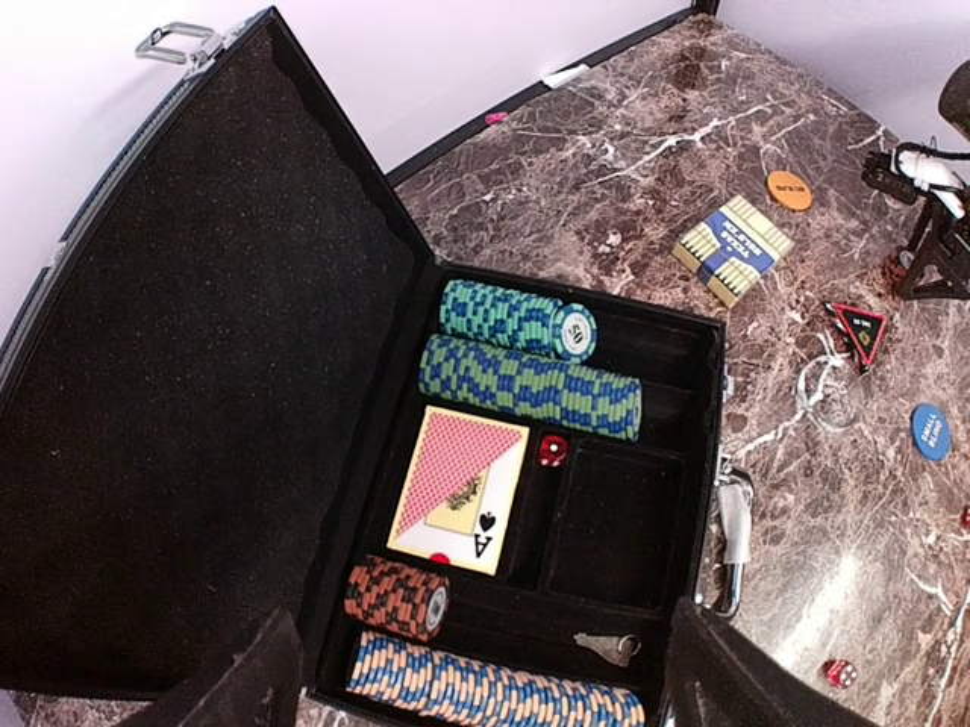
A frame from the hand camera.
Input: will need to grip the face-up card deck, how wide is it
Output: about 0.064 metres
